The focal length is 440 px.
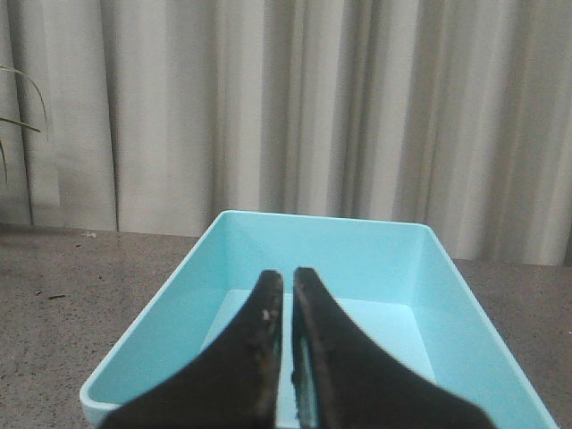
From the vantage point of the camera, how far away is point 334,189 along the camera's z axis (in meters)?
0.698

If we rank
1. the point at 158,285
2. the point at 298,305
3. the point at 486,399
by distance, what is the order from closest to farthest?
the point at 298,305 → the point at 486,399 → the point at 158,285

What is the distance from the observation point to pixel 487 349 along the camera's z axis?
11.86 inches

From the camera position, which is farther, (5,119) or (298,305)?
(5,119)

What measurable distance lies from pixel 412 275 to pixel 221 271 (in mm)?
223

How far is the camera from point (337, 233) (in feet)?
1.682

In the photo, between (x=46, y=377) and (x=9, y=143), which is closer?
(x=46, y=377)

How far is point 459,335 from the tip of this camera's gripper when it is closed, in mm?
289

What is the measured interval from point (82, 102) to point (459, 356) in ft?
2.007

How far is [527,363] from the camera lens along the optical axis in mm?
444

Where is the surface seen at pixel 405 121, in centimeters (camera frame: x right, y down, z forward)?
(17.7, -11.1, 65.9)

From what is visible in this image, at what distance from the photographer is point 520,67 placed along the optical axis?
25.46 inches

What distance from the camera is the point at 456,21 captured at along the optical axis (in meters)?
0.650

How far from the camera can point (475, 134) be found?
2.136 feet

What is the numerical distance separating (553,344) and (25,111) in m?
0.801

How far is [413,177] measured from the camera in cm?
70.1

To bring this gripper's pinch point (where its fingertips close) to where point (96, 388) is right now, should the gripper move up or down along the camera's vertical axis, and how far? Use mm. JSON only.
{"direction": "down", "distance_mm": 70}

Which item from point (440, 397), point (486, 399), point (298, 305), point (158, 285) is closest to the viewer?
point (440, 397)

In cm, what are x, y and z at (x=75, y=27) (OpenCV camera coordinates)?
(-30.5, -24.5, 64.2)

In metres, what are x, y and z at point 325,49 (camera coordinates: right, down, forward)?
(0.057, -0.217, 0.653)

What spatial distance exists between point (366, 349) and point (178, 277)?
0.310 meters

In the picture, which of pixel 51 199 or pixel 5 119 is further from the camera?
pixel 51 199

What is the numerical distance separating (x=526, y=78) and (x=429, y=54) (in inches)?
5.79

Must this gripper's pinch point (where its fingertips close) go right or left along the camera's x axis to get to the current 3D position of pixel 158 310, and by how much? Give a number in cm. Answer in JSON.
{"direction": "left", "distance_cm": 9.3}

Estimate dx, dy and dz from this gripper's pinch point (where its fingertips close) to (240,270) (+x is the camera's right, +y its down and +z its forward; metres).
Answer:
(-0.056, 0.057, 0.421)

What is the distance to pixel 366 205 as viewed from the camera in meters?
0.721
